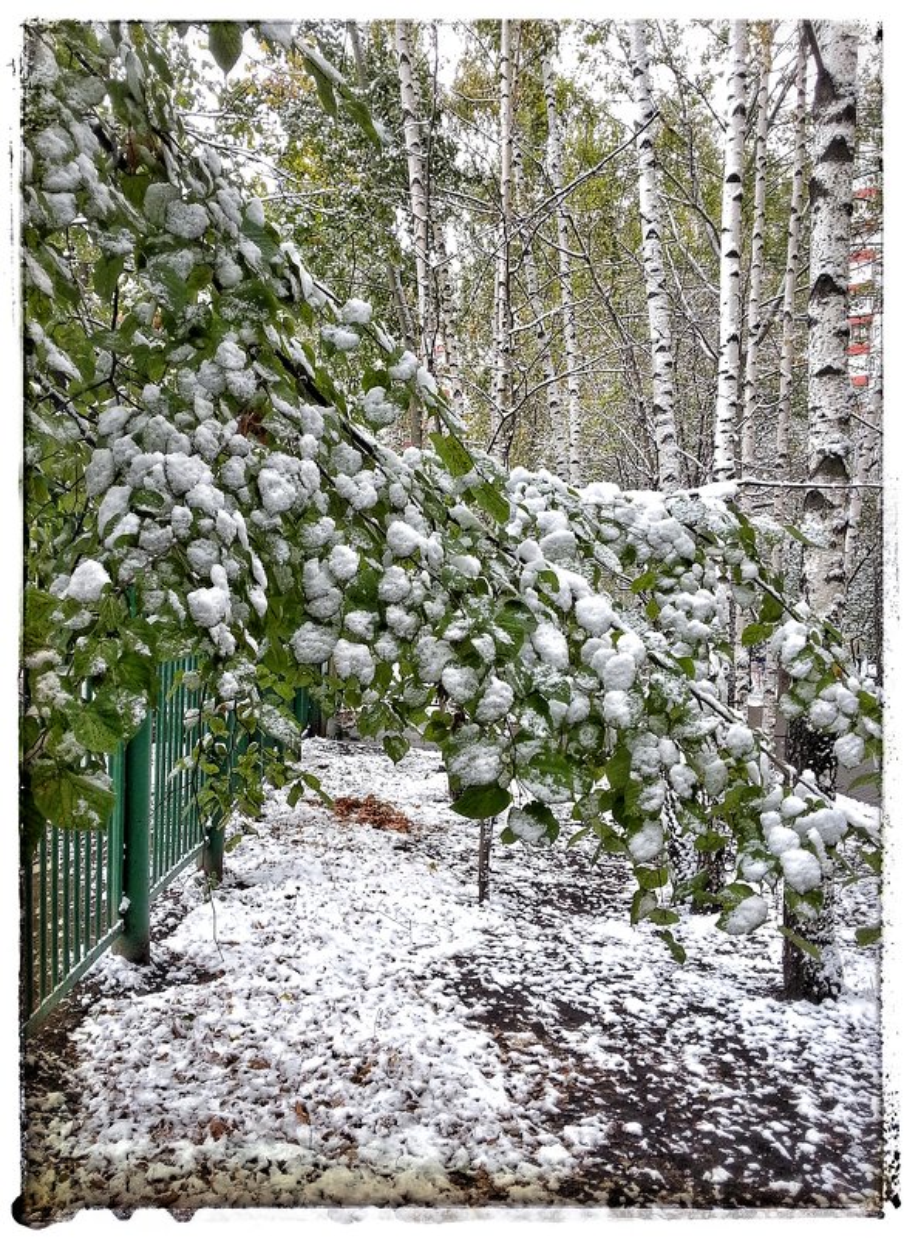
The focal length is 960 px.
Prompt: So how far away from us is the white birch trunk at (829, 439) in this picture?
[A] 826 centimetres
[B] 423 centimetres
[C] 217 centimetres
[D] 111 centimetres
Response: B

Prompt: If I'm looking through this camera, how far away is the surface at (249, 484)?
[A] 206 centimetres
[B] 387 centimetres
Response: A

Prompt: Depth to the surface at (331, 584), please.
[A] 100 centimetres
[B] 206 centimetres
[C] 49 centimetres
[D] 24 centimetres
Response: B

